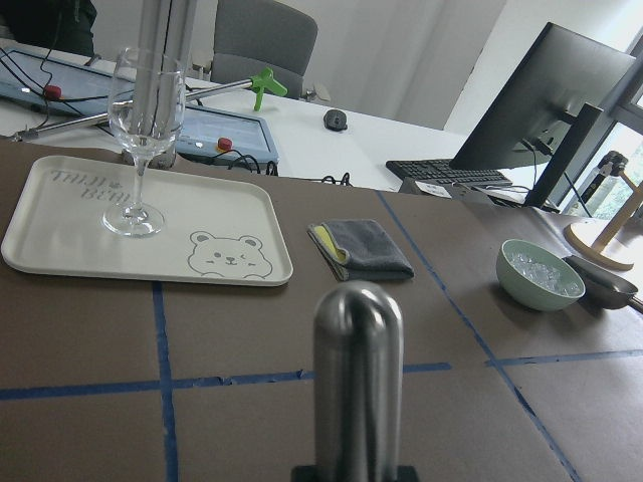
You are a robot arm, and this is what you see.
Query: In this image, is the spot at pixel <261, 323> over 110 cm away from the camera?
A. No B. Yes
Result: A
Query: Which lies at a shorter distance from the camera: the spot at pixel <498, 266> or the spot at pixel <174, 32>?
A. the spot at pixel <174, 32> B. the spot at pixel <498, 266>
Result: A
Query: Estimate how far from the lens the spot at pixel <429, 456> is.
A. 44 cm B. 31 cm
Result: A
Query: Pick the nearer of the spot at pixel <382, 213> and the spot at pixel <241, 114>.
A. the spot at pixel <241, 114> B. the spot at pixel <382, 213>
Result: B
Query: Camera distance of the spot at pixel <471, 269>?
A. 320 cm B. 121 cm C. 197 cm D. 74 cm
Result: D
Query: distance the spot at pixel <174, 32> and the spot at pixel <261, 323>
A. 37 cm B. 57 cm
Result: A
